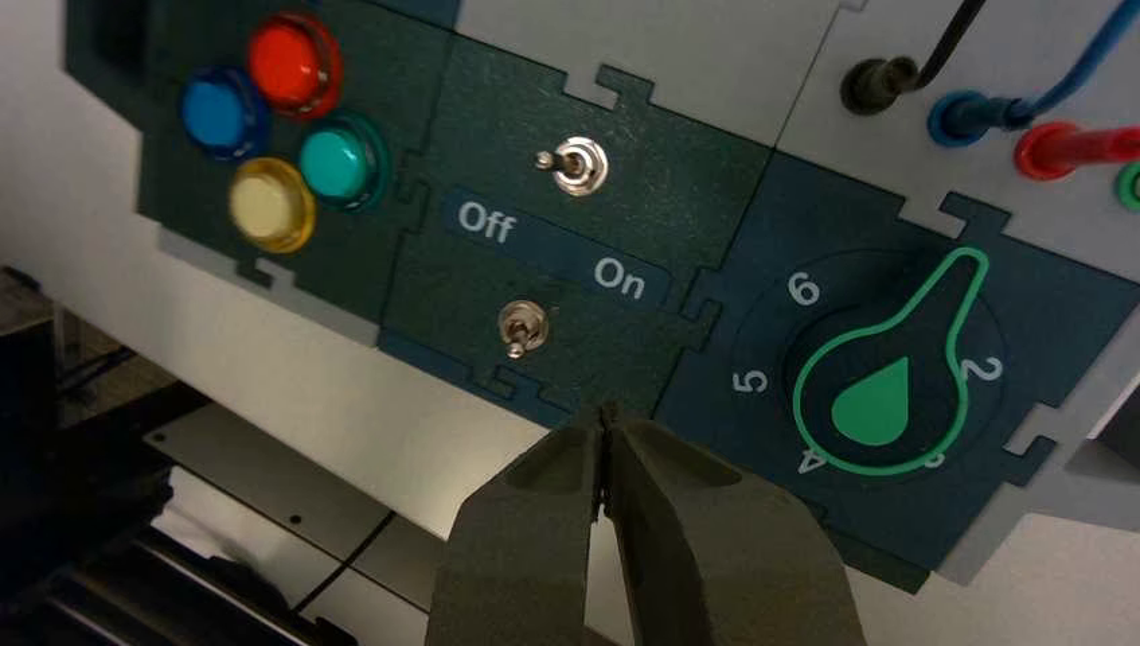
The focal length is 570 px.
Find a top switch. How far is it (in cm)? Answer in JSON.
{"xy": [580, 164], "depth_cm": 16.9}
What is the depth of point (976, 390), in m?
0.157
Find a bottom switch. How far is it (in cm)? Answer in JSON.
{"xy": [519, 327], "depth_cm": 18.7}
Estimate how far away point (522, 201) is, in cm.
17.8
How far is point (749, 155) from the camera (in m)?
0.157
